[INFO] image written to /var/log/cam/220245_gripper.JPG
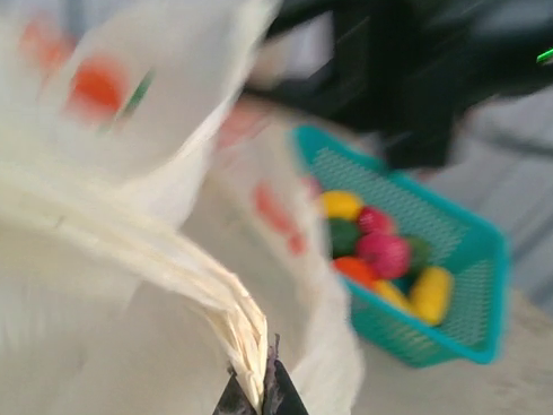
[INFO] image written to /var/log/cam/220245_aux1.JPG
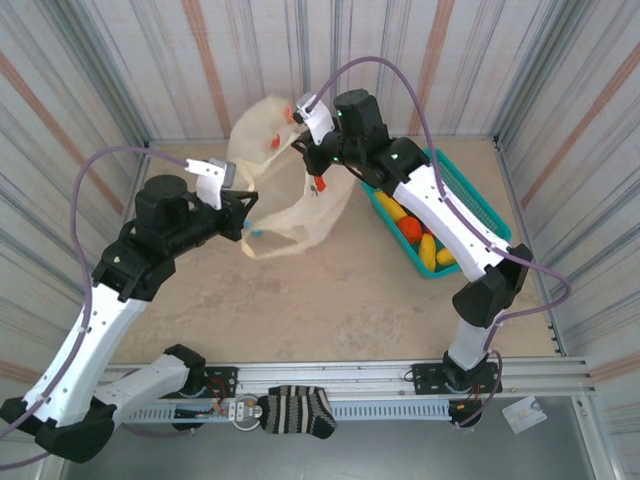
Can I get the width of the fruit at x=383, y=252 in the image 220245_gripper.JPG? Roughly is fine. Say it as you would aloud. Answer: Seven centimetres.
